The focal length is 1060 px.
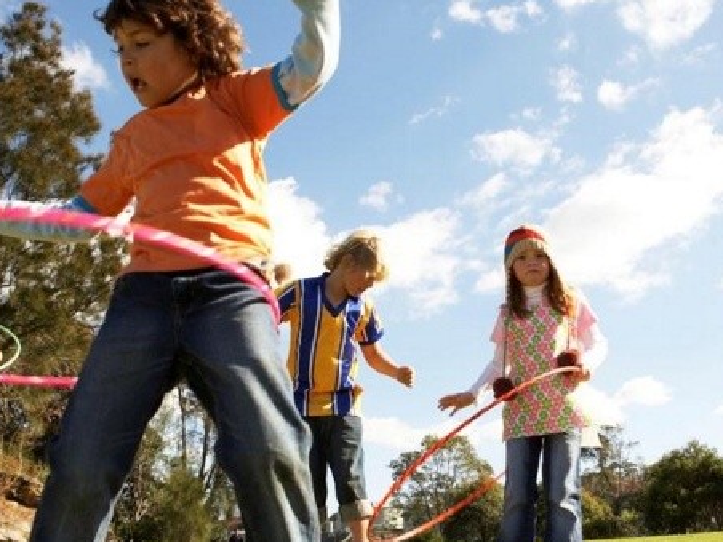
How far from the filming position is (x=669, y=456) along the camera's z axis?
40046mm

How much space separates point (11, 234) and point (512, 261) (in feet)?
10.7

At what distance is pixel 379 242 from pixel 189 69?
3235 millimetres

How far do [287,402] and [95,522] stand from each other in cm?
64

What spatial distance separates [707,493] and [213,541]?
708 inches

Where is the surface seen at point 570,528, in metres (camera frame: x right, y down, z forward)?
(1.09, 1.35, 5.49)

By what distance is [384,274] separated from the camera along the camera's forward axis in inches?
262

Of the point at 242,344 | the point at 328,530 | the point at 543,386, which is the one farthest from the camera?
the point at 328,530

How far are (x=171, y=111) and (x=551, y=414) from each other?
3118 millimetres

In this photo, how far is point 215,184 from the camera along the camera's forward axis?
3.27m

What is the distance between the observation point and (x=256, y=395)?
3003 millimetres

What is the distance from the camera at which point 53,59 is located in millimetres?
24003

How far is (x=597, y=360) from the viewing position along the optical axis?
608cm

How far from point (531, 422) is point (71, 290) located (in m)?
17.3

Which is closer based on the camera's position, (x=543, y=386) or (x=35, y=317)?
(x=543, y=386)

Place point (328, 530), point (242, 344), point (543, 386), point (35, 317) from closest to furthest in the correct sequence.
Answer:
point (242, 344)
point (543, 386)
point (328, 530)
point (35, 317)

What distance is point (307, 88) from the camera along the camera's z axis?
10.7 ft

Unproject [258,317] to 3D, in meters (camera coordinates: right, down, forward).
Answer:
(-0.30, 0.14, 3.18)

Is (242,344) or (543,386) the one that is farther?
(543,386)

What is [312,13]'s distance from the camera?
3.15m

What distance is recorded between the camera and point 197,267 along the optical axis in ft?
10.5

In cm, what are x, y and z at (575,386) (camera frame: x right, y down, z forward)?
(119, 64, 585)

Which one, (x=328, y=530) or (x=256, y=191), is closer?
(x=256, y=191)
